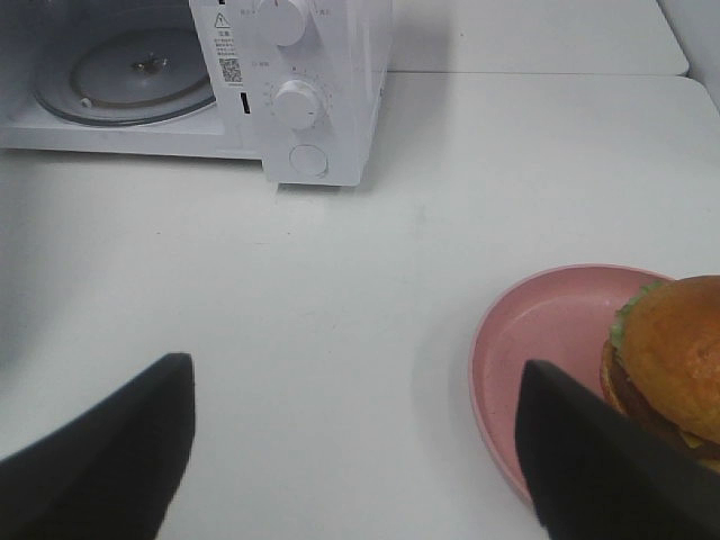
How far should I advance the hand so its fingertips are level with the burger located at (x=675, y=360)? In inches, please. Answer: 5.9 in
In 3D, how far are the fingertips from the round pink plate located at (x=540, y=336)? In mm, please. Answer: 320 mm
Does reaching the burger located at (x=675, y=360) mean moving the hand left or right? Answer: Right
